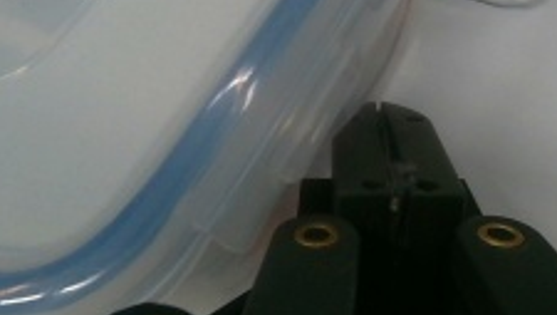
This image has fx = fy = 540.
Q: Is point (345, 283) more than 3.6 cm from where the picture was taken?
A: Yep
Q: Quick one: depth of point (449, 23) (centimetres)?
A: It's roughly 14.2 cm from the lens.
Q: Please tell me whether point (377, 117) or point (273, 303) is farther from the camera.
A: It's point (377, 117).
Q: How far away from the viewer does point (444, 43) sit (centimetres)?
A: Its depth is about 13.9 cm.
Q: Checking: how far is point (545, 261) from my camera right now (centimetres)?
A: The camera is 6.5 cm from point (545, 261).
